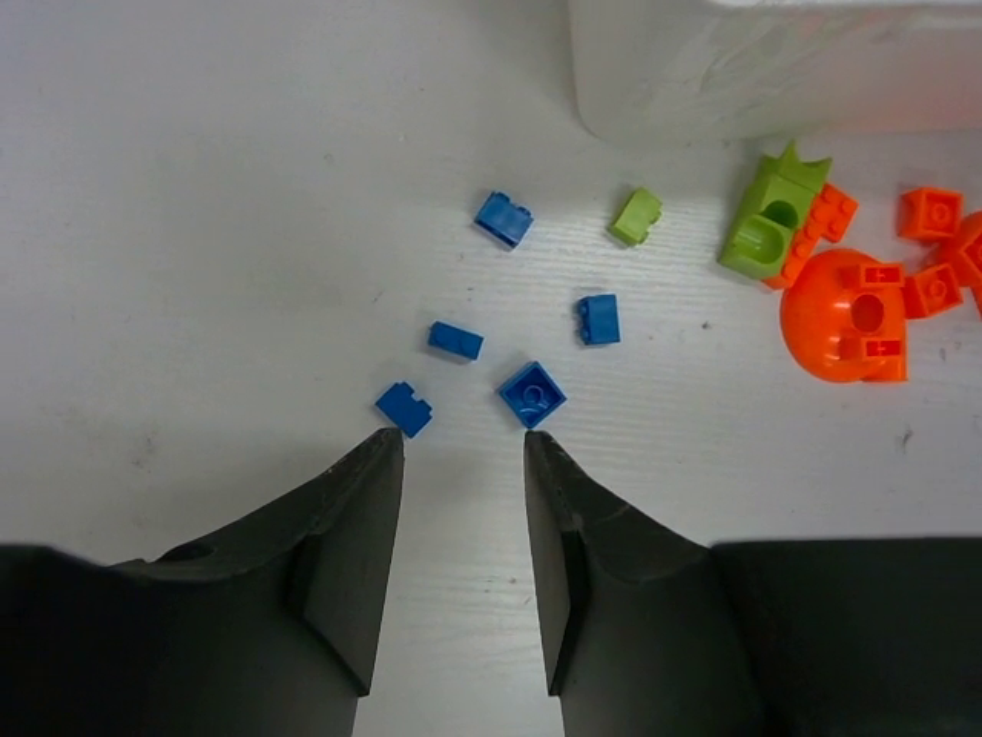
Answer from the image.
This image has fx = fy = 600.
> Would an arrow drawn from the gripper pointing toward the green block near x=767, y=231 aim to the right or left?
Right
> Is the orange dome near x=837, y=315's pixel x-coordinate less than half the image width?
No
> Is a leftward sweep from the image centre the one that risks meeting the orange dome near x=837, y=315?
No
